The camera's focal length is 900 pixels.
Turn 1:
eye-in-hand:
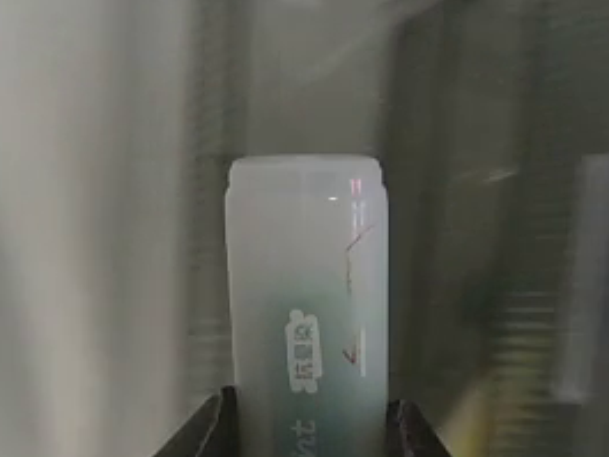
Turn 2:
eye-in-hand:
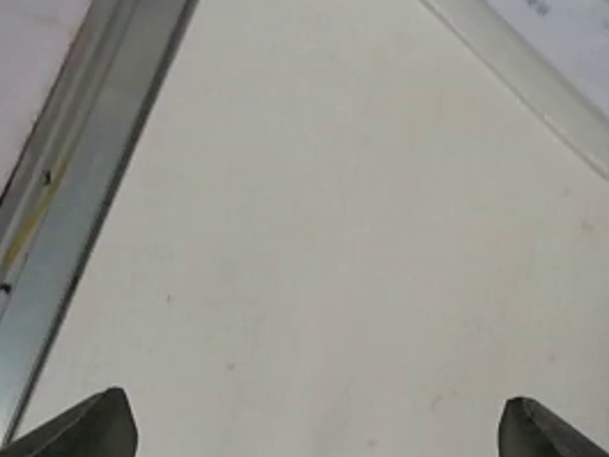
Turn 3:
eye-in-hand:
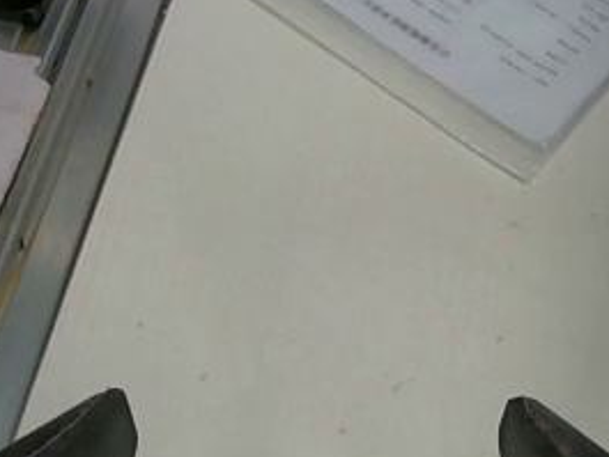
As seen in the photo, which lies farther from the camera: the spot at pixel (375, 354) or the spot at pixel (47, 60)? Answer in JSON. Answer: {"answer": "spot at pixel (47, 60)"}
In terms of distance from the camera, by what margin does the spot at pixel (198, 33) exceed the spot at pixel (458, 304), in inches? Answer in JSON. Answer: {"answer_in": 3.1}
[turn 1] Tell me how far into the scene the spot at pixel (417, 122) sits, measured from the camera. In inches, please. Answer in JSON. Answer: {"answer_in": 14.8}
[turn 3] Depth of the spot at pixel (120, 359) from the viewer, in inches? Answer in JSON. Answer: {"answer_in": 15.6}
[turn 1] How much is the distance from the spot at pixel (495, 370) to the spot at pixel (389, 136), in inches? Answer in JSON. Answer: {"answer_in": 5.8}
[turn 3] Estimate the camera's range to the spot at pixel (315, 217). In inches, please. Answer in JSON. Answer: {"answer_in": 17.7}
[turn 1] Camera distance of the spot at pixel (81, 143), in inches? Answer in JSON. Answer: {"answer_in": 13.9}
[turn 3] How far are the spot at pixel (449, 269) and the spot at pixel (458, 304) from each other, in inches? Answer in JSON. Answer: {"answer_in": 0.8}
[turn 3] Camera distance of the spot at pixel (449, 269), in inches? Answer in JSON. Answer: {"answer_in": 17.3}
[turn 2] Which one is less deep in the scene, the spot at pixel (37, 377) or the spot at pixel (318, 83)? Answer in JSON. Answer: {"answer": "spot at pixel (37, 377)"}
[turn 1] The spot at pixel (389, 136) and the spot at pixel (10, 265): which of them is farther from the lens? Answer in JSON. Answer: {"answer": "spot at pixel (389, 136)"}
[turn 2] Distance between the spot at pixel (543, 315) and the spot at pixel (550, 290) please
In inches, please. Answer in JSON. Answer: {"answer_in": 0.5}
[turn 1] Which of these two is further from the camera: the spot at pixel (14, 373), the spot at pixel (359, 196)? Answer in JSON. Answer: {"answer": "spot at pixel (14, 373)"}
